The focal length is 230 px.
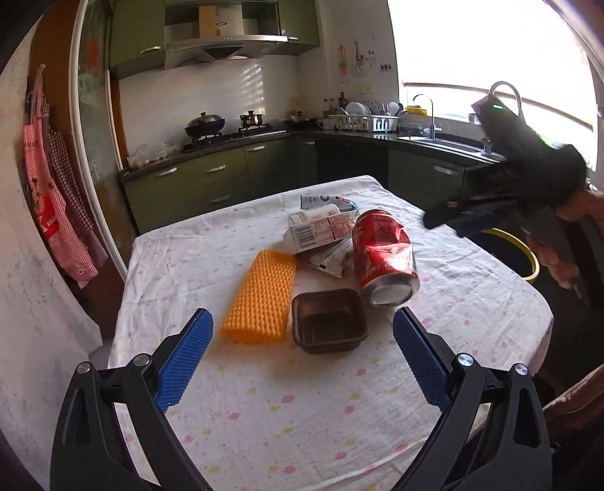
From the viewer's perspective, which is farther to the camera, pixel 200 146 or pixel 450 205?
pixel 200 146

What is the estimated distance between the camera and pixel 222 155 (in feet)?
4.694

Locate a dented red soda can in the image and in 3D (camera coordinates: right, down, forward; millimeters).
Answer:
(383, 256), at (86, 8, 228)

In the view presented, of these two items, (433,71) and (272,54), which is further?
(272,54)

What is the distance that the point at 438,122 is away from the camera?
3.701 feet

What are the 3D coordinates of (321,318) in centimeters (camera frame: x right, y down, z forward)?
(2.4, 7.6, 24.6)

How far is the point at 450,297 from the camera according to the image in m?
0.248

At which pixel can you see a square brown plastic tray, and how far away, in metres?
(329, 325), 0.239 metres

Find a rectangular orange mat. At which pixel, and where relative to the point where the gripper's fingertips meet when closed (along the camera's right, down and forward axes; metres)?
(261,298), offset (-0.042, 0.019, 0.115)

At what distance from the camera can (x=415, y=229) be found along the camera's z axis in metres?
0.395

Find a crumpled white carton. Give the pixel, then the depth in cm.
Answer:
[320,229], 31.8 cm

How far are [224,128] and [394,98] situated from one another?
1.408m

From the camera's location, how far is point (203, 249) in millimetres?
396

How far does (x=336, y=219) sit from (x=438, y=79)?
1.539m

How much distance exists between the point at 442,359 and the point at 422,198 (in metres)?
1.041

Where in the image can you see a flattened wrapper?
(327, 201)

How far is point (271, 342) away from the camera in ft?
0.741

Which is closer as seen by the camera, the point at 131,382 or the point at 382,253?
the point at 131,382

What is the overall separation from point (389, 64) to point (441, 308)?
5.824ft

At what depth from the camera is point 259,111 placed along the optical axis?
1.869 m

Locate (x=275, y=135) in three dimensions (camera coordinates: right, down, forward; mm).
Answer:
(-178, -833, 1558)

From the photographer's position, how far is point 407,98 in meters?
1.289

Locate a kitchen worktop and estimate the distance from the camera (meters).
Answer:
(264,415), 0.159 meters
